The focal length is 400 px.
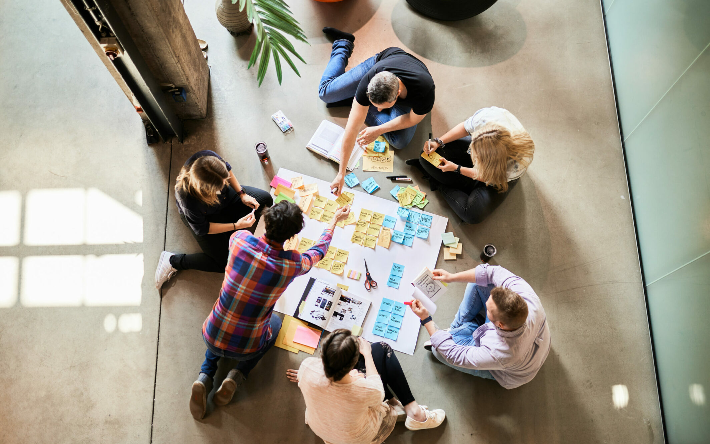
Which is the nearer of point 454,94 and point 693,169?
point 693,169

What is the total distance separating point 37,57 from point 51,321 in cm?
250

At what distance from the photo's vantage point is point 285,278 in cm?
239

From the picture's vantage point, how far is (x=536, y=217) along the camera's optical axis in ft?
11.1

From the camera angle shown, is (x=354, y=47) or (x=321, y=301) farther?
(x=354, y=47)

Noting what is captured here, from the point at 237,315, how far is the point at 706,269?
10.1 feet

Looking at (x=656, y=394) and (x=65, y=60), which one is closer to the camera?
(x=656, y=394)

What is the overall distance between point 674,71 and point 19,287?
17.7 ft

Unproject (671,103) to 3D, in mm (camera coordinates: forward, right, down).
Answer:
(3064, 2432, -910)

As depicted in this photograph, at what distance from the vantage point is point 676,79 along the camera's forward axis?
305 centimetres

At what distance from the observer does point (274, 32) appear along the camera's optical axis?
2.62m

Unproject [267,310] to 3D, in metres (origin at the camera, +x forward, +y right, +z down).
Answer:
(2.54, -0.56, 0.57)

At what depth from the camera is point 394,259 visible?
3.14 m

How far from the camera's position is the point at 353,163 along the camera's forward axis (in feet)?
11.2

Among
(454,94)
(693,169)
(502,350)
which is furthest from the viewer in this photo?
(454,94)

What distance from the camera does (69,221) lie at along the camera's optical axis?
329 cm

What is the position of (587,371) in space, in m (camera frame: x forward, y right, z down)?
(3.00, 1.75, 1.12)

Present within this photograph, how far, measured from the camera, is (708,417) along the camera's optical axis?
8.33ft

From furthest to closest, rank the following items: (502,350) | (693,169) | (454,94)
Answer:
(454,94) > (693,169) > (502,350)

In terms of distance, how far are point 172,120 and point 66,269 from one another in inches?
57.9

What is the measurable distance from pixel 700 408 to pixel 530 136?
2334 millimetres

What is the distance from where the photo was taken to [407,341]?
9.76 feet

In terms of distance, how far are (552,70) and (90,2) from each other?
12.3ft
